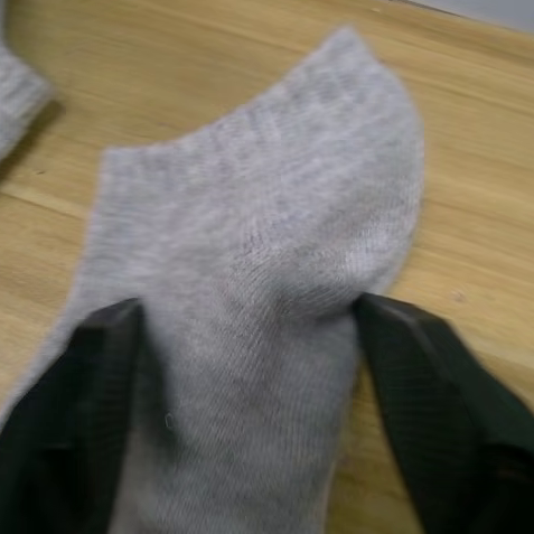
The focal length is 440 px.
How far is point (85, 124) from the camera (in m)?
0.12
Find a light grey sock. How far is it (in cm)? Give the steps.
Location: (247, 226)
Endpoints: (85, 256), (350, 388)
Size in the image = sqrt((350 - 85)^2 + (388 - 256)^2) = 296 px
Real size: about 7.1 cm
Distance from the camera = focal length * real size / size in the image = 440 * 7.1 / 296 = 10.6 cm
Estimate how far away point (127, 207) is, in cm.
11.6
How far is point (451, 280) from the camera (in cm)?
10.3
